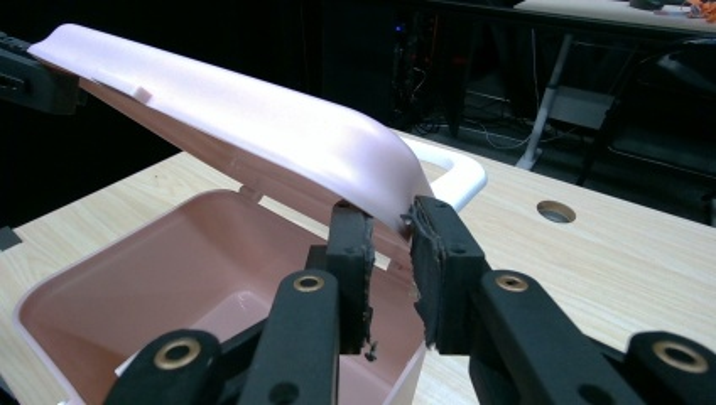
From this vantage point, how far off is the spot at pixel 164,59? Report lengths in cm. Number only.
12.4
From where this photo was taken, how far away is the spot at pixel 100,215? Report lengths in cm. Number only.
47.7
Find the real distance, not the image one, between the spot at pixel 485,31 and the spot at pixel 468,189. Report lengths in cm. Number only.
216.3
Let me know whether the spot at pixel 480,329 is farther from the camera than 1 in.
yes
